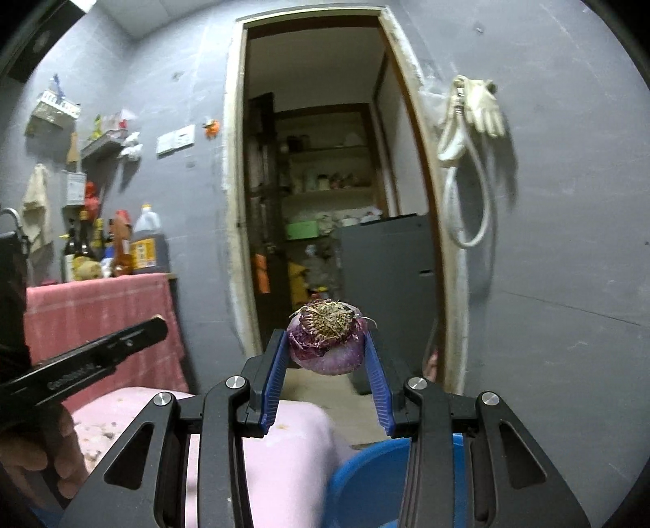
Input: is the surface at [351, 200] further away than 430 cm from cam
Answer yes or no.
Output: No
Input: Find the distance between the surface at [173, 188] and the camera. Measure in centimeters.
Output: ~74.1 cm
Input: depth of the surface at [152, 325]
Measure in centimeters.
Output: ~15.0 cm
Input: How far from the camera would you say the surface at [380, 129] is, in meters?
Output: ~1.821 m
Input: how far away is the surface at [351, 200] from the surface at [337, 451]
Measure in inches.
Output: ~75.7 in
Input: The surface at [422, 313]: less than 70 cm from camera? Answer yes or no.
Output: No
